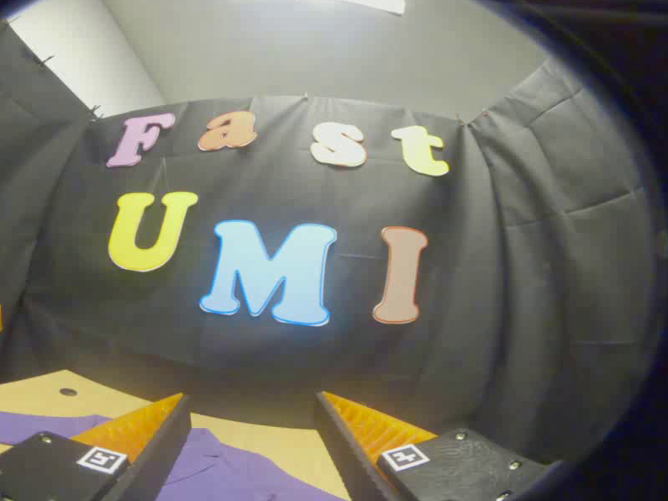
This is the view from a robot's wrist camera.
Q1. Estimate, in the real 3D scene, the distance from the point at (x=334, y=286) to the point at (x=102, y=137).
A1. 122.4 centimeters.

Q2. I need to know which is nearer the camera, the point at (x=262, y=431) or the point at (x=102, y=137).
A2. The point at (x=262, y=431).

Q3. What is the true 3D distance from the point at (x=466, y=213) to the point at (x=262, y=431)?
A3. 97.5 centimeters.

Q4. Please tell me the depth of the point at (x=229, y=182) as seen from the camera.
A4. 78.8 centimeters.

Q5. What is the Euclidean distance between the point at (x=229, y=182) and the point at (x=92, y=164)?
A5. 65.6 centimeters.

